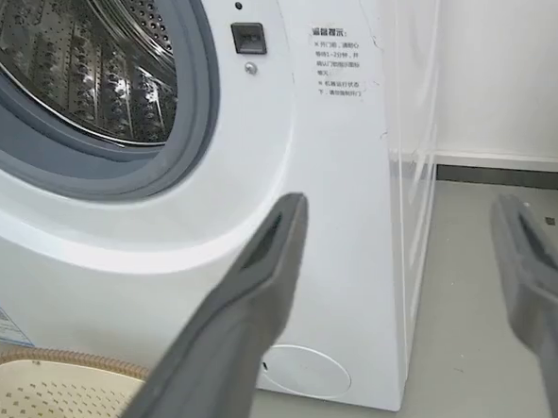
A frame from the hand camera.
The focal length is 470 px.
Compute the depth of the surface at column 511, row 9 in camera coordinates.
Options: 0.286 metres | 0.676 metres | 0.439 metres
0.676 metres
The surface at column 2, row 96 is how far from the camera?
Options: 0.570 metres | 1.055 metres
0.570 metres
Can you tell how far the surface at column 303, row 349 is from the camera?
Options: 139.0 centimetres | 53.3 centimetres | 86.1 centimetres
53.3 centimetres
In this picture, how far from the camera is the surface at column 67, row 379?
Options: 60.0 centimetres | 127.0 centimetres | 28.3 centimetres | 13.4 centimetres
60.0 centimetres
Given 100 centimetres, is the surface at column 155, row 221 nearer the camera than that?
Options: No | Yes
Yes
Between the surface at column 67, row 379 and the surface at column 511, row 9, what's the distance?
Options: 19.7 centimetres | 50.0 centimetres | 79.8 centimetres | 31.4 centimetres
79.8 centimetres
